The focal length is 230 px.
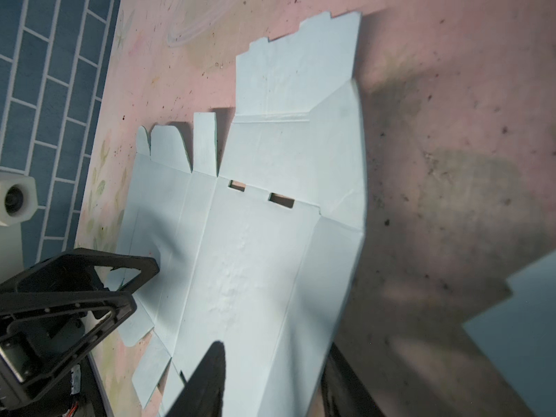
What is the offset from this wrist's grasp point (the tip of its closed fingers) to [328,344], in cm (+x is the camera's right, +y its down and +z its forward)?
(2.4, -0.6, -0.4)

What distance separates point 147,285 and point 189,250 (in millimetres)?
84

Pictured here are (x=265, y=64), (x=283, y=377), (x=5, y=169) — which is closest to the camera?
(x=283, y=377)

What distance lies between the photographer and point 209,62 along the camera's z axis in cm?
22.2

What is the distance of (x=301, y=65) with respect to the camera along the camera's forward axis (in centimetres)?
13.6

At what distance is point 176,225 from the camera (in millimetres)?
207

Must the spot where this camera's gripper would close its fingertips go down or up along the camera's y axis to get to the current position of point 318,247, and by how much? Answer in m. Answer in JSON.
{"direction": "up", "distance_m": 0.037}

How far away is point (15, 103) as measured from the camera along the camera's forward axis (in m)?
0.444

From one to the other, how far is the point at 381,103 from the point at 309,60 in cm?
4.7

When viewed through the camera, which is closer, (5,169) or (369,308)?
(369,308)

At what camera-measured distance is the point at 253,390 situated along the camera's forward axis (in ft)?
0.403

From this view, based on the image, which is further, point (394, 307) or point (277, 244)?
point (277, 244)

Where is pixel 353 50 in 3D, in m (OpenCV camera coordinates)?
(0.036, -0.072, 0.119)

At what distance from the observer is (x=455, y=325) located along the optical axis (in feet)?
0.278

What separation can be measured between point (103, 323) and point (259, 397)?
12.1 centimetres

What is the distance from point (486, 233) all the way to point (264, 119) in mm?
122

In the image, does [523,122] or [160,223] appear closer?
[523,122]

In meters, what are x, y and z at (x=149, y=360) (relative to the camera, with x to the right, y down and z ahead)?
(-0.122, 0.134, 0.212)

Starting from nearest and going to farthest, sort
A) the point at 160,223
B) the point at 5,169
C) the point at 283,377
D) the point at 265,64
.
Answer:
the point at 283,377 → the point at 265,64 → the point at 160,223 → the point at 5,169

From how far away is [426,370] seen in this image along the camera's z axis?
88 millimetres

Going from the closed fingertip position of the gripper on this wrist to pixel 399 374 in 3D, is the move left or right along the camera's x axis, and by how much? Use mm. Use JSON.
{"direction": "right", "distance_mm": 53}

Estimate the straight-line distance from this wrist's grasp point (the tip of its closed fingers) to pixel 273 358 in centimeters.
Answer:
3.1

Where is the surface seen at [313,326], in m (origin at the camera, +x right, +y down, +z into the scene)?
(0.015, 0.046, 0.098)

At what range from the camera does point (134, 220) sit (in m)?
0.277

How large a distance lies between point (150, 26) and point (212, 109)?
251 mm

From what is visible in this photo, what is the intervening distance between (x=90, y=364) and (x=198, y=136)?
0.360m

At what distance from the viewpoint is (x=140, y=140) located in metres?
0.299
